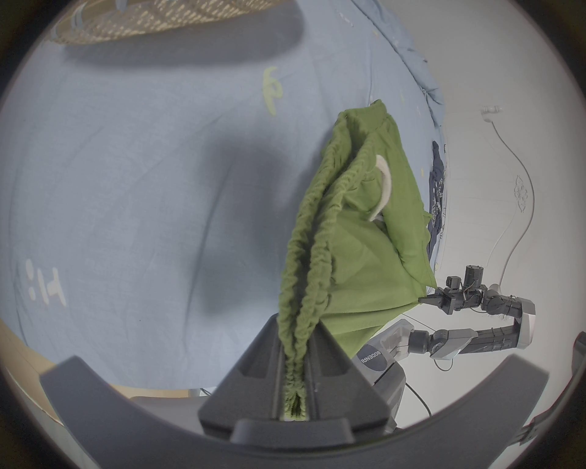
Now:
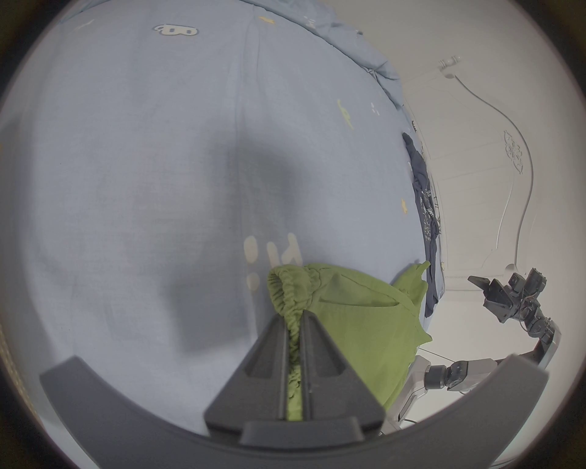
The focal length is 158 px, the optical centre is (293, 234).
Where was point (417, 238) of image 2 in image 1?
[426, 203]
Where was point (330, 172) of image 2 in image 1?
[393, 111]
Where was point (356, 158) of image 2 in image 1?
[403, 118]
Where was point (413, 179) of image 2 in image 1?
[432, 171]
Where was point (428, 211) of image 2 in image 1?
[437, 204]
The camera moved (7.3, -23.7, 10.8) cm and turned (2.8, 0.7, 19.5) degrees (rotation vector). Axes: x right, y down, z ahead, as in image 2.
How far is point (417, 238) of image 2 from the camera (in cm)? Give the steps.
Same point in image 1: (426, 203)
Lens distortion: too large to triangulate
Estimated depth ≈ 33.5 cm
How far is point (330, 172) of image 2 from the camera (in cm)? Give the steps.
Same point in image 1: (393, 111)
Lens distortion: too large to triangulate
Estimated depth ≈ 15.1 cm
